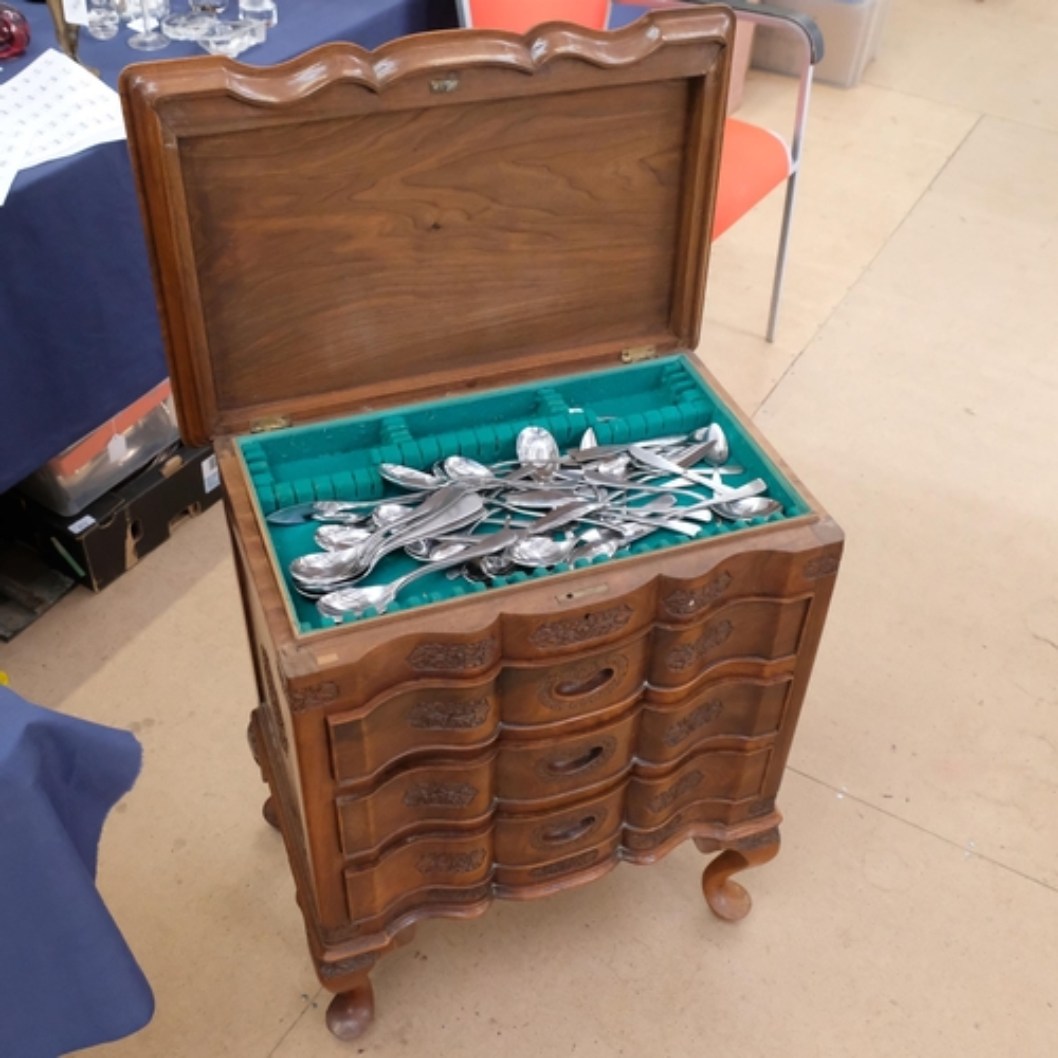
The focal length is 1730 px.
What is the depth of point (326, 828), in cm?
148.0
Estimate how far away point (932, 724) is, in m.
2.124
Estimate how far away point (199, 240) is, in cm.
143.0
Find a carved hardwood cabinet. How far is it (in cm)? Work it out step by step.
Location: (445, 348)
Edges: (403, 43), (555, 889)
Apparent span = sqrt((555 - 403)^2 + (889 - 43)^2) = 860 px
Actual span ≈ 75.4 cm
Distance = focal length * actual span / apparent span = 1730 * 75.4 / 860 = 151.7 cm
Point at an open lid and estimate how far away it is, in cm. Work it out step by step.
Location: (426, 212)
Edges: (155, 267), (718, 153)
Apparent span = sqrt((718 - 155)^2 + (267 - 153)^2) = 574 px
Actual span ≈ 49.8 cm
Distance = focal length * actual span / apparent span = 1730 * 49.8 / 574 = 150.1 cm
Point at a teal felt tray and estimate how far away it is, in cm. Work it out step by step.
Location: (489, 441)
Edges: (257, 491), (735, 420)
Apparent span = sqrt((735 - 257)^2 + (491 - 420)^2) = 483 px
Actual span ≈ 44.9 cm
Distance = focal length * actual span / apparent span = 1730 * 44.9 / 483 = 160.8 cm
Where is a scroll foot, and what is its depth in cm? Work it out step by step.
Location: (735, 864)
Edges: (712, 910), (773, 830)
Apparent span = sqrt((773 - 712)^2 + (910 - 830)^2) = 101 px
Actual span ≈ 10.8 cm
Distance = focal length * actual span / apparent span = 1730 * 10.8 / 101 = 185.0 cm
